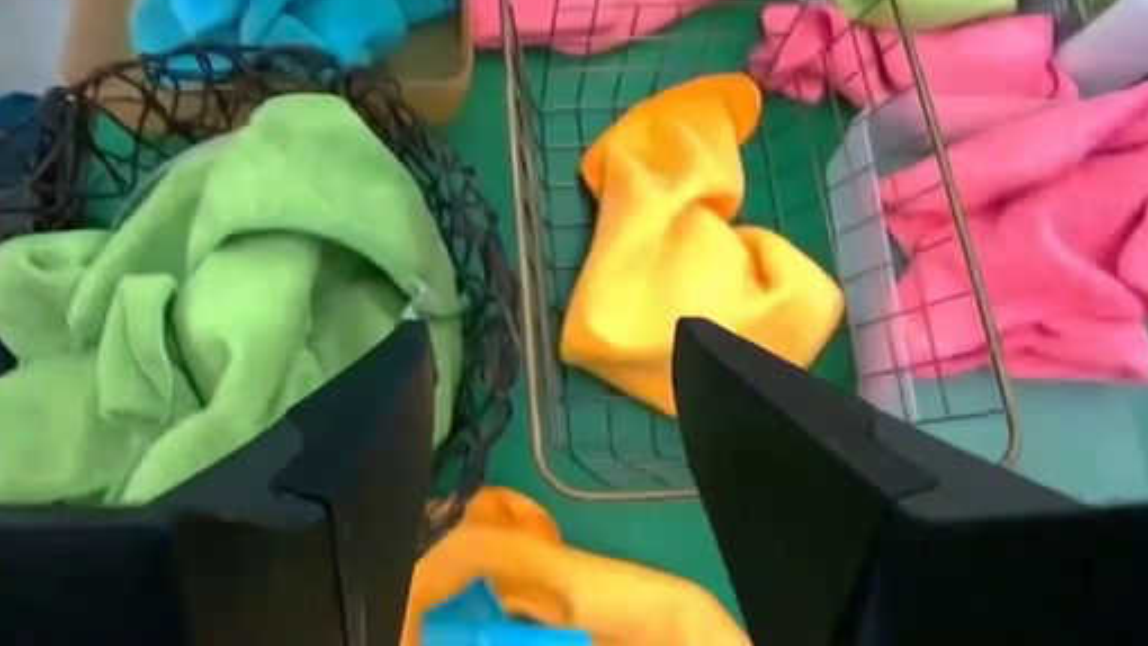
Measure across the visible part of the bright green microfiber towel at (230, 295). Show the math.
Real size ≈ 21.9 cm
Opposite edges: (3, 341), (447, 252)
Size in the image = √((447 - 3)² + (341 - 252)²) = 453 px
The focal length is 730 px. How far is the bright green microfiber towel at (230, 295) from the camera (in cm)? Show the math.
Depth = focal length × real size / size in the image = 730 × 21.9 / 453 = 35.3 cm
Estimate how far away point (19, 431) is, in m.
0.34
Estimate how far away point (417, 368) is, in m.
0.09
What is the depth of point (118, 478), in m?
0.34
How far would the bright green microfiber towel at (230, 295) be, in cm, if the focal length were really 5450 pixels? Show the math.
Depth = focal length × real size / size in the image = 5450 × 21.9 / 453 = 263.5 cm
